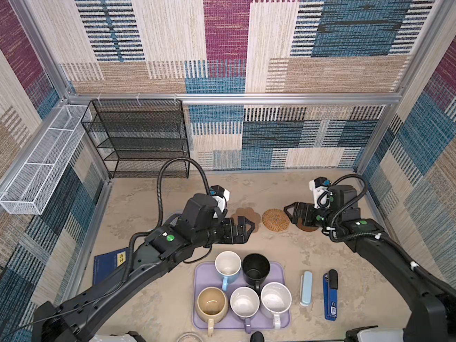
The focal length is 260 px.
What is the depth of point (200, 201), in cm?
55.7
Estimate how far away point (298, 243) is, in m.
1.00
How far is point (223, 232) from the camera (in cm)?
64.7
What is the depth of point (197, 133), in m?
1.10
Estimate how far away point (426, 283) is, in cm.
46.0
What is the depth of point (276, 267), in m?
0.93
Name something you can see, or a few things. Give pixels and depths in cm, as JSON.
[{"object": "black mug", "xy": [256, 266], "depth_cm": 87.2}, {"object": "beige ceramic mug", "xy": [212, 303], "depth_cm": 85.0}, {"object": "white mug lilac handle", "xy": [245, 301], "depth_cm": 83.6}, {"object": "blue stapler", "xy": [330, 298], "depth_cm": 85.5}, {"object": "lilac plastic tray", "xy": [226, 295], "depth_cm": 79.7}, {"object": "white coiled cable", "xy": [184, 333], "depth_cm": 78.8}]
